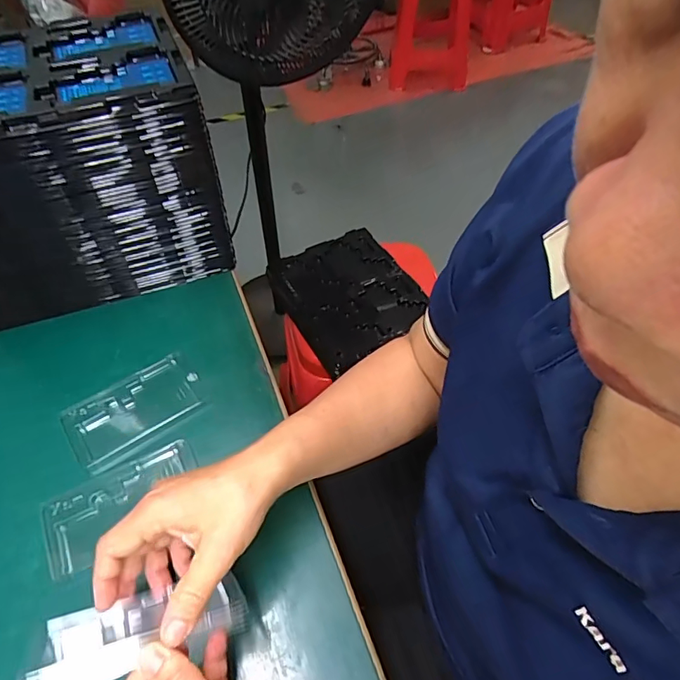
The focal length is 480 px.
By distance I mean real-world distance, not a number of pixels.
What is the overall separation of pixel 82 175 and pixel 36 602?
36.0 centimetres

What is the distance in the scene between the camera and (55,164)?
430 mm

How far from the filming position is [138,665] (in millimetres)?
281

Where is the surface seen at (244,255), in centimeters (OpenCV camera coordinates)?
(-28.8, -25.5, 145.4)

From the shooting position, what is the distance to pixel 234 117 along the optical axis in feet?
7.34

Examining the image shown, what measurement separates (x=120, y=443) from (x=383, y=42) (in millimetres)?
2586

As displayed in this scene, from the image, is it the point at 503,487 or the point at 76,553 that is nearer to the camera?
the point at 503,487

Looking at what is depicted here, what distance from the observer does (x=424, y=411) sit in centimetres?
43.5

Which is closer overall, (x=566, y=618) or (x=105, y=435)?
(x=566, y=618)

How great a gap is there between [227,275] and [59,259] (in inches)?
6.93

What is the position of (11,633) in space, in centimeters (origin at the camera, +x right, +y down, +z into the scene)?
(-24.2, 21.6, 35.7)

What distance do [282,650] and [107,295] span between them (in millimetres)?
408

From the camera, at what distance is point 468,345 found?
32.4 cm

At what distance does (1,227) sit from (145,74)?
195 mm

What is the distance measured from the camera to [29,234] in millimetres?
463

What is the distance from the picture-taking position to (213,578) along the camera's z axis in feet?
0.97

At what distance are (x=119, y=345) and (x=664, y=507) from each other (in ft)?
1.64

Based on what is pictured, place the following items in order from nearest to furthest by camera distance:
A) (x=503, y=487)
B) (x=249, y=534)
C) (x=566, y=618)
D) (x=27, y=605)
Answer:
(x=566, y=618), (x=503, y=487), (x=249, y=534), (x=27, y=605)

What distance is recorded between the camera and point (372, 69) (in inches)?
92.91

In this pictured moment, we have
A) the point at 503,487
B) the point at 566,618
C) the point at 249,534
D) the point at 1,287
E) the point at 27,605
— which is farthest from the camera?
the point at 1,287

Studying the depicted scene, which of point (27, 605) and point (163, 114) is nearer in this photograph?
point (27, 605)

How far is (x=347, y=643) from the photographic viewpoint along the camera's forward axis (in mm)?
359

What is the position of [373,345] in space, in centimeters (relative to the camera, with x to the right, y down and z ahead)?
(5.5, 1.0, 79.4)
